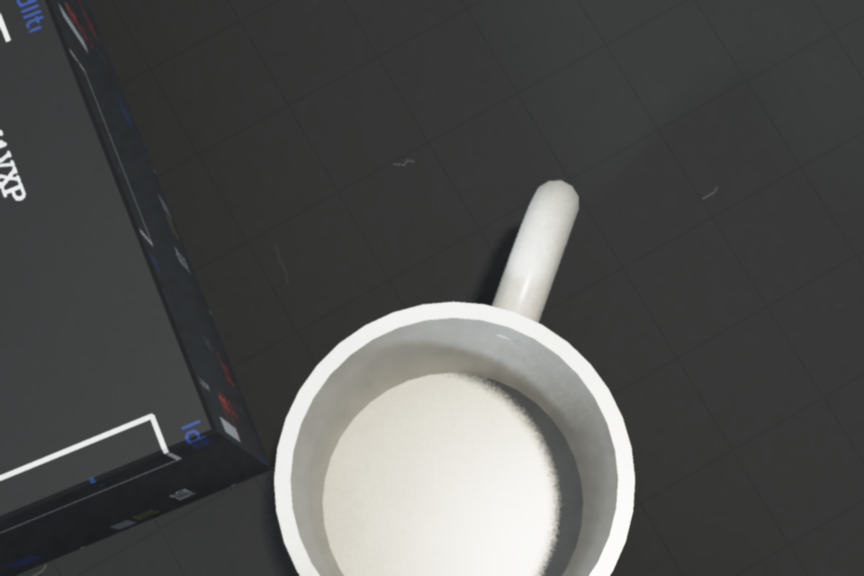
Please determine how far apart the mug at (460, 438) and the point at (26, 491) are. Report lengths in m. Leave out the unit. 0.123
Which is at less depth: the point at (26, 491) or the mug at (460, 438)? point at (26, 491)
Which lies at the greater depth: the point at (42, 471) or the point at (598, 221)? point at (598, 221)
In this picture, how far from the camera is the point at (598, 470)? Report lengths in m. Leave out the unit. 0.340
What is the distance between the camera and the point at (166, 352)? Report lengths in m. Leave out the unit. 0.297
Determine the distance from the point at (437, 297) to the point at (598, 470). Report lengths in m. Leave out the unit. 0.074
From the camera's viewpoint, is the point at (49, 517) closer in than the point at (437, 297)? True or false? True
